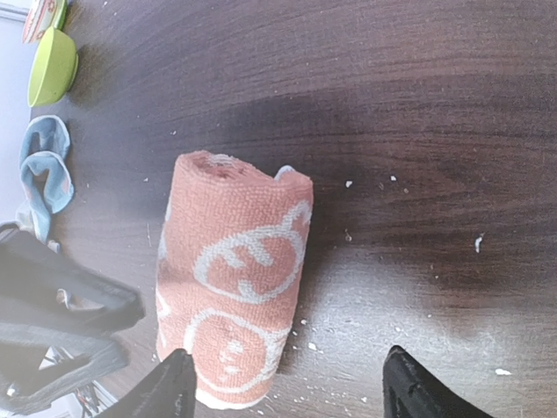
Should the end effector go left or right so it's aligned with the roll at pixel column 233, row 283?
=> left
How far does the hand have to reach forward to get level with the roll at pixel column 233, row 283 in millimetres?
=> 29
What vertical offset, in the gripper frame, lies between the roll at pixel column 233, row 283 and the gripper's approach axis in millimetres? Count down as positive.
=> -14
